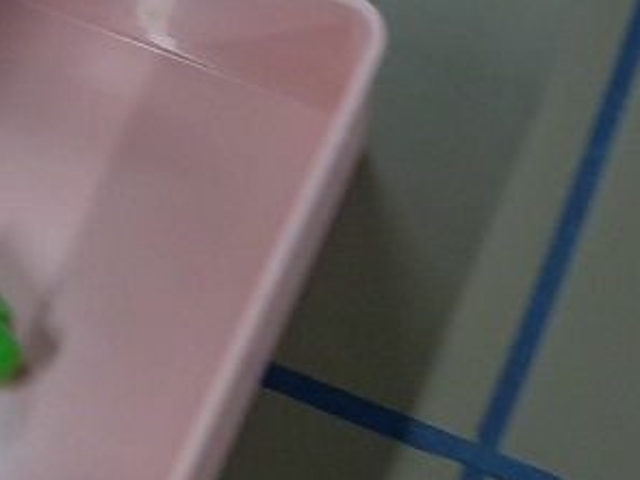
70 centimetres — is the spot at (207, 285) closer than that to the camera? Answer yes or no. Yes
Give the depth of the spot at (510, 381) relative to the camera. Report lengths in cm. I'd say 38.3 centimetres.
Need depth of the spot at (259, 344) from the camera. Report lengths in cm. I'd estimate 32.3 centimetres.
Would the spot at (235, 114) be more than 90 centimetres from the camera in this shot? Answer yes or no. No
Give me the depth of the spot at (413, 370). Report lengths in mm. Depth: 387 millimetres.
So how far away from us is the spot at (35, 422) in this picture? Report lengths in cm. I'd say 39.6 centimetres.
